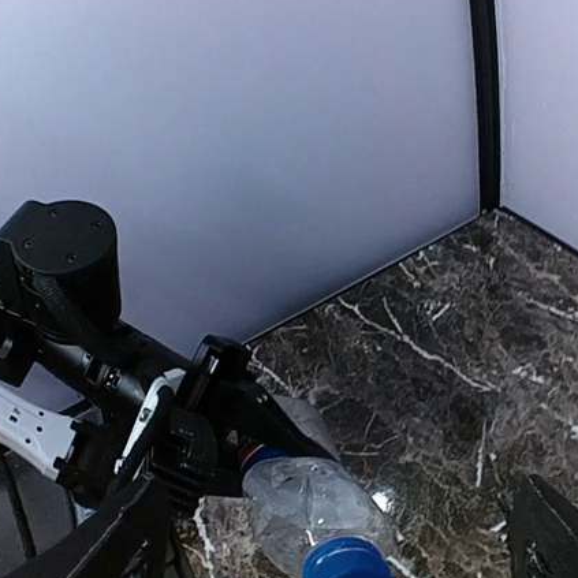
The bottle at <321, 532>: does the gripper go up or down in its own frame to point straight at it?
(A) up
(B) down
B
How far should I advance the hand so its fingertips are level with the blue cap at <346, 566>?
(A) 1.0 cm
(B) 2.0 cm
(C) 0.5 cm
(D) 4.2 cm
B
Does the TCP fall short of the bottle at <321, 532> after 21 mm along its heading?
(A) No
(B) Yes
B
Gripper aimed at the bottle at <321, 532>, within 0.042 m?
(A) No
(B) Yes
A
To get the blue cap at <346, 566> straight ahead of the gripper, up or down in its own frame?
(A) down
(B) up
A
